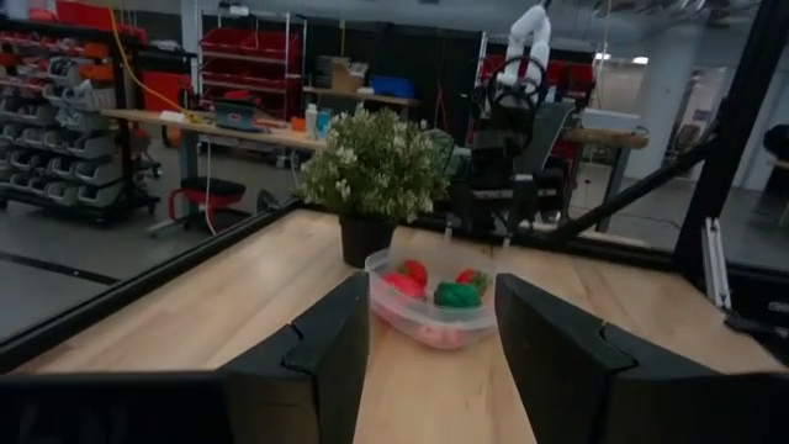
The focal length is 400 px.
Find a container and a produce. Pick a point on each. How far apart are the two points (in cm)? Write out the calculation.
Container: at (448, 328), depth ≈ 39.1 cm
Produce: at (456, 295), depth ≈ 43.5 cm
Offset in the image plane ≈ 2.9 cm
Depth offset = 43.5 − 39.1 = 4.4 cm
Total distance = √(offset in the image plane² + depth offset²) = √(2.9² + 4.4²) = 5.3 cm
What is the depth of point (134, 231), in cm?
270.6
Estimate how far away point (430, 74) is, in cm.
448.3
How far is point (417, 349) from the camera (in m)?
0.411
